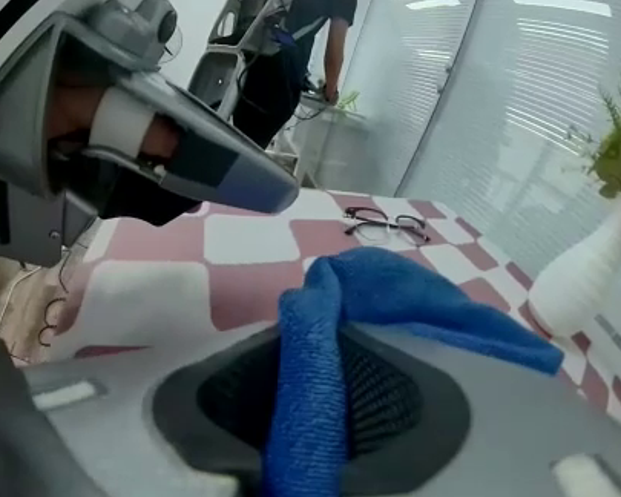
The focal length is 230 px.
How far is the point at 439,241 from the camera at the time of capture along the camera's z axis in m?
0.332

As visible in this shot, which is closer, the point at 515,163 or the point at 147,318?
the point at 147,318

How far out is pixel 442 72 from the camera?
0.775 m

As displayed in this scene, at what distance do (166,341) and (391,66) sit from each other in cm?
157.6

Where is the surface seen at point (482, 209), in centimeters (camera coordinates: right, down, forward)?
(63.9, -12.5, 73.2)

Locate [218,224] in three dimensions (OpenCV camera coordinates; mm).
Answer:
(-92, -22, 223)

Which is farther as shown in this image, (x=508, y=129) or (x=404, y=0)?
(x=404, y=0)

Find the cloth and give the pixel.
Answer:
(310,405)

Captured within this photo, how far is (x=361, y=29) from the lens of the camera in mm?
1266

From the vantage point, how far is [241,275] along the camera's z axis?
187 mm

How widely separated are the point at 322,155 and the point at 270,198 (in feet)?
6.426

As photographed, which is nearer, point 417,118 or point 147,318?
point 147,318

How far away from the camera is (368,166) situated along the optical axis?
1351 millimetres

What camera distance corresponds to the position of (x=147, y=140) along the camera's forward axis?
6.7 centimetres

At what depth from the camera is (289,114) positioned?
2.909 feet

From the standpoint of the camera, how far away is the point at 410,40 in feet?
2.956

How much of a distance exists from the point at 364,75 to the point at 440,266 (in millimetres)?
1616

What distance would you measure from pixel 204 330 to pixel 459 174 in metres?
1.004
